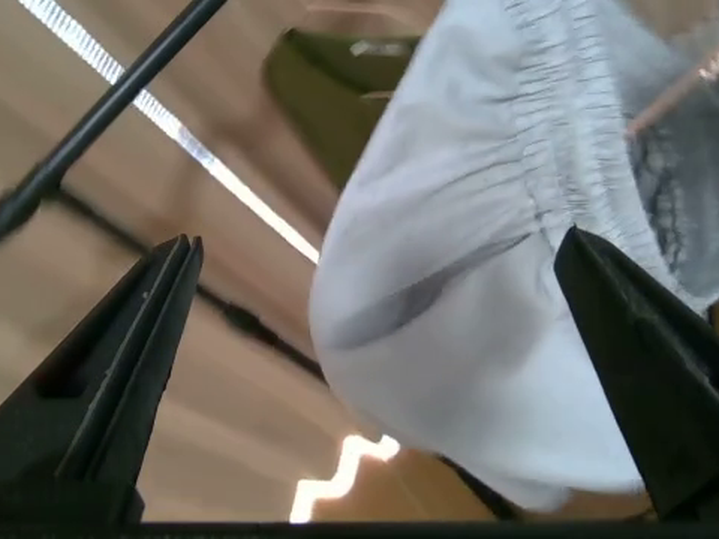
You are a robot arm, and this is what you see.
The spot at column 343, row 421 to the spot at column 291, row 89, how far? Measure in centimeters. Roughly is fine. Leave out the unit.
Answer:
87
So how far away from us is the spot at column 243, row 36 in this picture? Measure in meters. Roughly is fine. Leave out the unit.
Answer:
0.70
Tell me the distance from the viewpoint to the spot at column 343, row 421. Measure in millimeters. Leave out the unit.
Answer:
1286
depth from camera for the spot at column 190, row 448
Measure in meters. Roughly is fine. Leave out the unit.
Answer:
1.05
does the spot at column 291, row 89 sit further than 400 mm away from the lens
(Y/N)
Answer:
Y
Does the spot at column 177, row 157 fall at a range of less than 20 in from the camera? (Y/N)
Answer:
N
